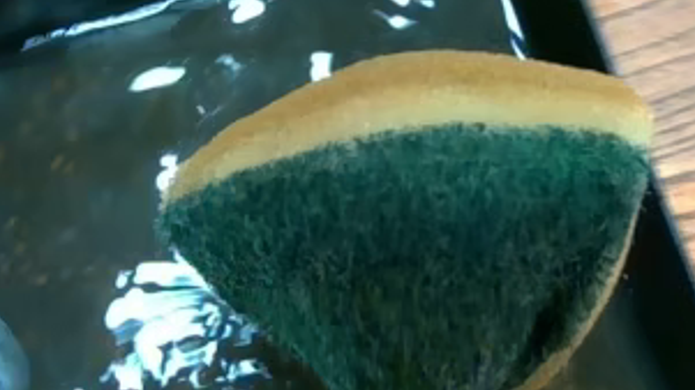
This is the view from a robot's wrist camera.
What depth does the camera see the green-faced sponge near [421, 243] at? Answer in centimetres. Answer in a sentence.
The camera is 7.3 centimetres from the green-faced sponge near [421, 243].
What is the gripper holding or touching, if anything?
No gripper fingers can be clearly seen, but the sponge is close to the camera and may be held by it.
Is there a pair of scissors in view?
No, there are no scissors in view.
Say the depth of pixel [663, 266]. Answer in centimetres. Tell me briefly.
19.4 centimetres or so.
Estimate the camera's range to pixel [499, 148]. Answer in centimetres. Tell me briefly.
7.2 centimetres.
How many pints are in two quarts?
Four pints
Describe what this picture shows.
A two-layer sponge with a dark green scrubbing side and a yellowish side is over a wet, shiny dark tray, with a wooden surface at the right.
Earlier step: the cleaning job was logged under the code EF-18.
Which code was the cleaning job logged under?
It was logged under the code EF-18.
